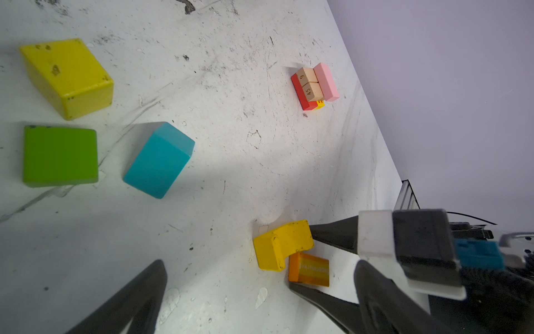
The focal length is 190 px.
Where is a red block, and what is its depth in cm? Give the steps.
Pixel: (308, 105)
Edges: (292, 82), (312, 109)
Size in pixels = sqrt((312 - 292)^2 + (109 - 82)^2) = 34 px
Real size ≈ 5.7 cm
Distance from the camera = focal length * real size / size in pixels = 190 * 5.7 / 34 = 31.9 cm
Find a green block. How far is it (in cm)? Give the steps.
Pixel: (60, 150)
Edges: (60, 127), (60, 185)
Size in pixels = 185 - 127 = 58 px
Real size ≈ 3.2 cm
Distance from the camera = focal length * real size / size in pixels = 190 * 3.2 / 58 = 10.5 cm
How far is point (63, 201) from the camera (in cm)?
11.4
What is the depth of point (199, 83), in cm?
20.1
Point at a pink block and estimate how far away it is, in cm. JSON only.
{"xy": [323, 74], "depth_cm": 31.9}
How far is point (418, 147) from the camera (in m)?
0.621
